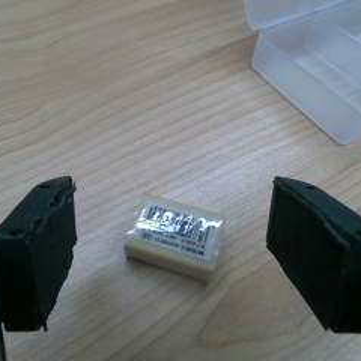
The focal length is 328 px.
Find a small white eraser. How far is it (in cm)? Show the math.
Location: (172, 238)
Endpoints: (134, 223), (218, 250)
Apparent size = √((218 − 134)² + (250 − 223)²) = 88 px
True size ≈ 3.1 cm
Depth = focal length × true size ÷ apparent size = 328 × 3.1 ÷ 88 = 11.6 cm
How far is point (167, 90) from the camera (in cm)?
17.5
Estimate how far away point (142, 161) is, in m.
0.15
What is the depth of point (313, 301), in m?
0.08
